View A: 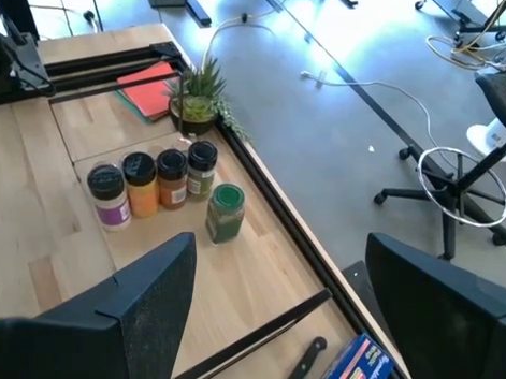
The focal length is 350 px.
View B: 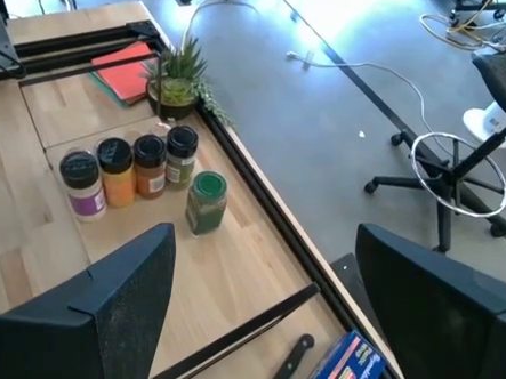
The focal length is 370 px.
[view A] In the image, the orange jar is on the left.
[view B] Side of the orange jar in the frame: left.
